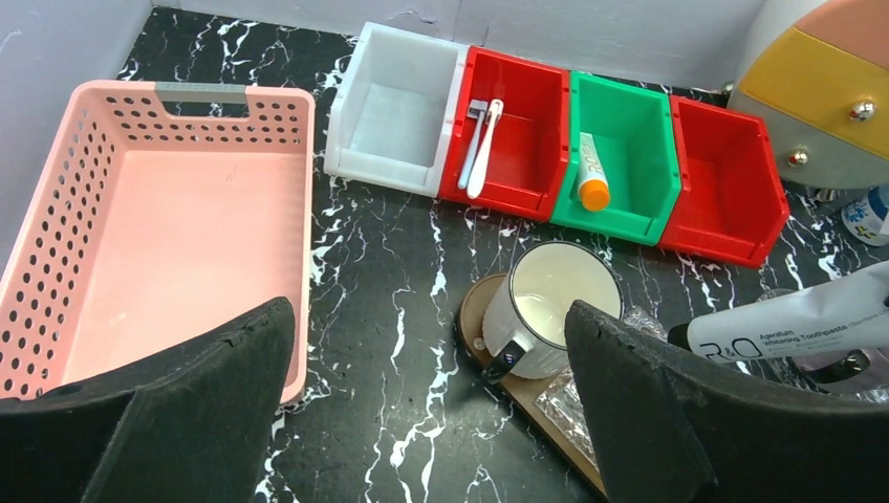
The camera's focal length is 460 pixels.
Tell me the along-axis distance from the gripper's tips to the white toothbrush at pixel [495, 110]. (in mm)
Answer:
Approx. 402 mm.
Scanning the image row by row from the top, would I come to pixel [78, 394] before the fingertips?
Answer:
No.
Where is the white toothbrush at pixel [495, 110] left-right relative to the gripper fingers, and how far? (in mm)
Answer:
From here, 73 mm to the right.
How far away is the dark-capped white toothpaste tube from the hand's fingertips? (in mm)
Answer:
My estimate: 215 mm.
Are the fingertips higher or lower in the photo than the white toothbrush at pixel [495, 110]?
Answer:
The fingertips are lower in the photo.
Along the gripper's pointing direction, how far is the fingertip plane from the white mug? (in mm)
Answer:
Looks like 127 mm.
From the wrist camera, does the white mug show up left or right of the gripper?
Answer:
Right, I think.
